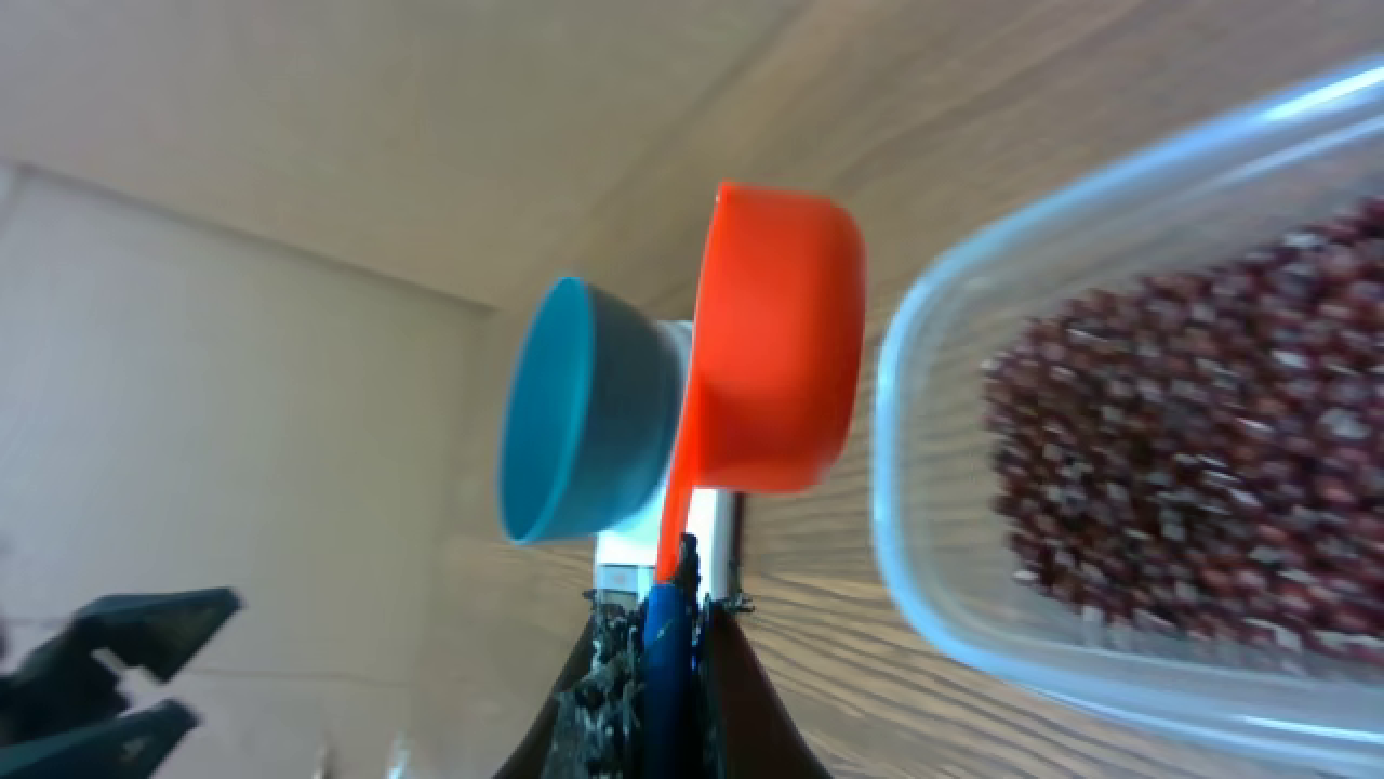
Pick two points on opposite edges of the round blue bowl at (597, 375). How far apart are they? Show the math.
Actual size ≈ 13.7 cm
Opposite edges: (569, 537), (614, 297)
Size in the image = √((614 - 569)² + (537 - 297)²) = 244 px
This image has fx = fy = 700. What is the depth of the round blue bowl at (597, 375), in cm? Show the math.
Depth = focal length × actual size / size in the image = 700 × 13.7 / 244 = 39.3 cm
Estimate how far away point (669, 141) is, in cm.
63.4
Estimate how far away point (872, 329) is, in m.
0.337
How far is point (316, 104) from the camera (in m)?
0.677
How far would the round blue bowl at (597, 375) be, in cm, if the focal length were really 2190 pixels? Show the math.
Depth = focal length × actual size / size in the image = 2190 × 13.7 / 244 = 123.0 cm
